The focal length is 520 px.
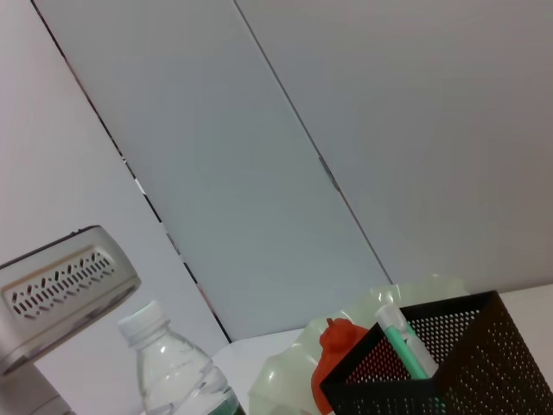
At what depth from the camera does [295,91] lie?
626 millimetres

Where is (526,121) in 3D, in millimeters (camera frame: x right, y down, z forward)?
(220, -79, 476)

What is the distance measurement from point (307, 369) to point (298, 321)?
0.931 ft

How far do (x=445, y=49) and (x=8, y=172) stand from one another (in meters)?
0.681

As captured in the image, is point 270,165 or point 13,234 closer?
point 270,165

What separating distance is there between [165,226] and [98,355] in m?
0.242

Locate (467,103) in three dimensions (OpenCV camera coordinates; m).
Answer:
(0.176, -0.101, 0.502)

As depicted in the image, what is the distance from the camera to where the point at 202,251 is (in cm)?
89.9

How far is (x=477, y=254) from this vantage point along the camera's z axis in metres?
0.564

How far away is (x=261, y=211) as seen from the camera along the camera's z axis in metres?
0.757

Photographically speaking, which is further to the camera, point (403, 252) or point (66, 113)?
point (66, 113)

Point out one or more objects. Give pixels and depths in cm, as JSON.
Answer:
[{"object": "bottle", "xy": [174, 367], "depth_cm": 36.9}]

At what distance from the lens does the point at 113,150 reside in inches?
36.94

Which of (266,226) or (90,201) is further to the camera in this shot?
(90,201)

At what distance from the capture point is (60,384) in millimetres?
793

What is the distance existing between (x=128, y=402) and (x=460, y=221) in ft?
1.947

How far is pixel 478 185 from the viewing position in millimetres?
530

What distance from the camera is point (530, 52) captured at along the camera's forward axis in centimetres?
45.0
